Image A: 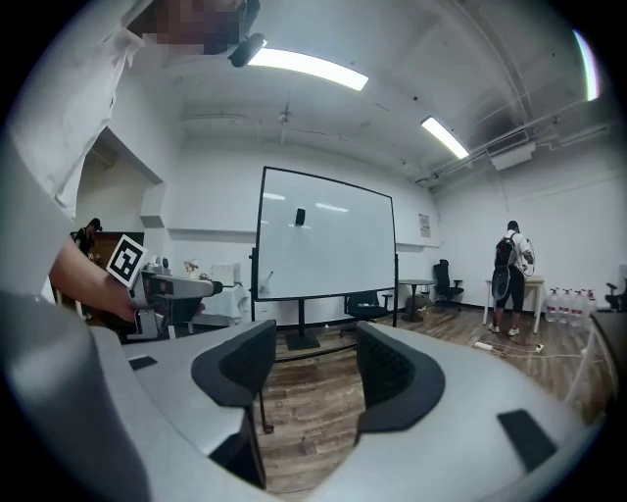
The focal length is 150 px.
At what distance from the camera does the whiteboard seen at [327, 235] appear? The distance from the camera to the whiteboard seen at [327, 235] is 1.08 meters.
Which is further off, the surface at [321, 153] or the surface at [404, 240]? Checking the surface at [321, 153] against the surface at [404, 240], the farther from the camera turns out to be the surface at [404, 240].
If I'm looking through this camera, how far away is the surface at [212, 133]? The camera sees the surface at [212, 133] at a depth of 1.84 meters.
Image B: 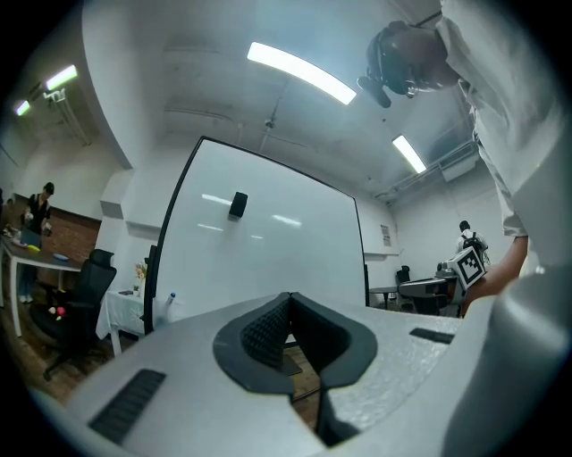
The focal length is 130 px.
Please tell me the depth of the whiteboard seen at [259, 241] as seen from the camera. The camera is separated from the whiteboard seen at [259, 241] by 0.56 meters.
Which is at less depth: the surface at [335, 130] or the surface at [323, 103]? Comparing how far the surface at [335, 130] and the surface at [323, 103] are from the camera, the nearer is the surface at [323, 103].
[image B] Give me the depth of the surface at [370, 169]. The scene depth at the surface at [370, 169] is 2.80 meters.
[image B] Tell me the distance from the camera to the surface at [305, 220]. The distance from the camera to the surface at [305, 220] is 0.70 meters.
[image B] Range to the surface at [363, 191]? The depth of the surface at [363, 191] is 3.30 meters.
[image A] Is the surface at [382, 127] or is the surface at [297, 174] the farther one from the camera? Measured from the camera, the farther of the surface at [382, 127] and the surface at [297, 174] is the surface at [382, 127].
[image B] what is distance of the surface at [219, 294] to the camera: The surface at [219, 294] sits 0.43 meters from the camera.
